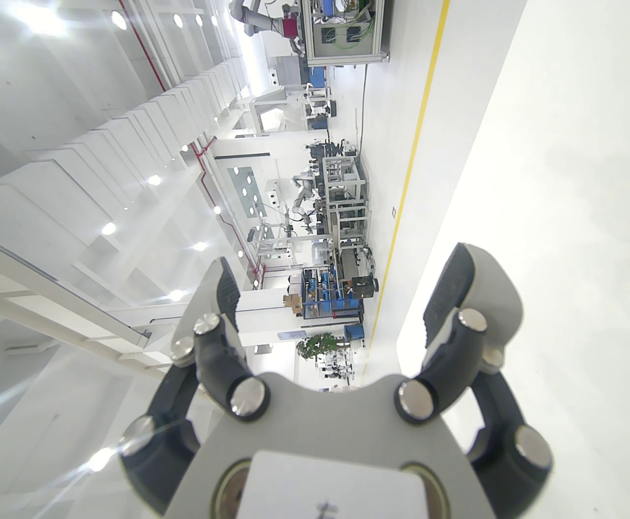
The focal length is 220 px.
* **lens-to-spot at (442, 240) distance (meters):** 0.43
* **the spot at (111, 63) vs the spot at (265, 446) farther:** spot at (111, 63)
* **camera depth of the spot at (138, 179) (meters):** 3.08
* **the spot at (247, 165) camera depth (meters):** 6.06
